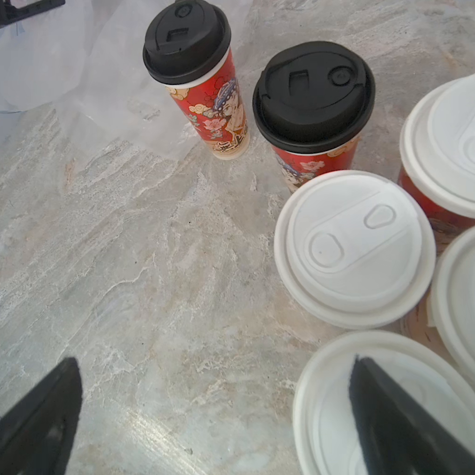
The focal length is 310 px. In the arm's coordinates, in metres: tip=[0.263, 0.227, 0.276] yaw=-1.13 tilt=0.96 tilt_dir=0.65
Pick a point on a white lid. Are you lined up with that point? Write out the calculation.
White lid: pixel (352, 237)
Going straight down, the gripper lands at: (299, 370)
Error right in the picture: about 0.052 m
Error up in the picture: about 0.064 m
Picture right, in the arm's axes = (cos(yaw), sin(yaw)) = (cos(-1.13), sin(-1.13)) = (0.427, -0.904)
Picture up, in the arm's axes = (-sin(yaw), cos(yaw)) = (0.904, 0.427)
Move = error right * picture right + error up * picture up = 0.052 * (0.427, -0.904) + 0.064 * (0.904, 0.427) = (0.080, -0.020) m
Target = tip + move = (0.263, 0.227) + (0.080, -0.020) = (0.343, 0.207) m
Distance to move = sqrt(0.080^2 + (-0.020)^2) = 0.082 m
Lined up (within 0.02 m)? 0.082 >= 0.02, so no
